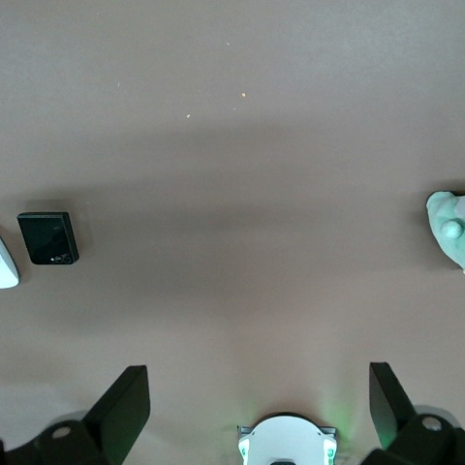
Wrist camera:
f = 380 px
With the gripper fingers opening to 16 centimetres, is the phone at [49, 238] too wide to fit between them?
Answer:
No
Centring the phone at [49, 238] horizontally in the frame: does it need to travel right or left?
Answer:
Right
